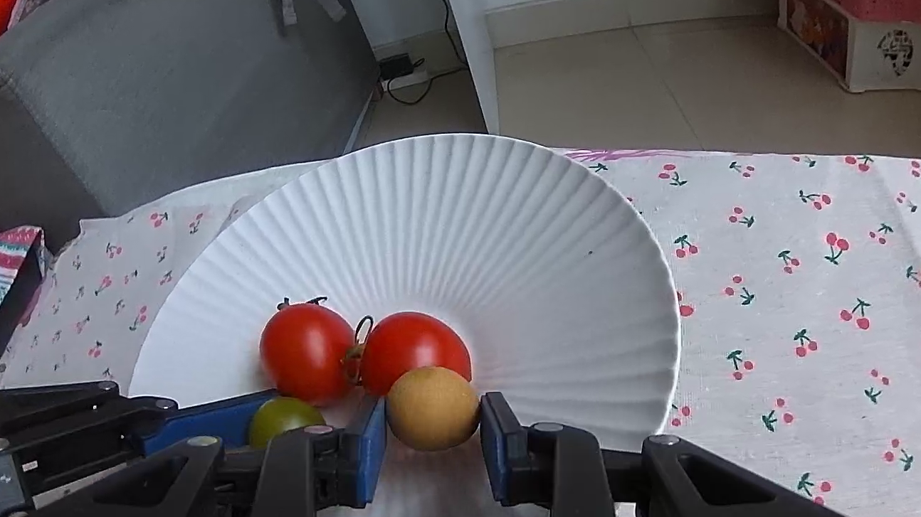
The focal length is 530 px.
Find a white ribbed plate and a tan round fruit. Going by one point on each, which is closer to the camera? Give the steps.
White ribbed plate: pixel (507, 240), depth: about 21.2 cm
Tan round fruit: pixel (433, 407), depth: about 13.9 cm
Depths: 13.9 < 21.2
Closer to the camera: tan round fruit
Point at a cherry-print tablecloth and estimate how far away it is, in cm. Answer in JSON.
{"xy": [826, 298], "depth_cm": 17.3}
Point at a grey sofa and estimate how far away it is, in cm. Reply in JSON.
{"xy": [152, 33], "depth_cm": 43.9}
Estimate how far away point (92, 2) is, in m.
0.359
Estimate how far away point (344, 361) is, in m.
0.191
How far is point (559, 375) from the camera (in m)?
0.169
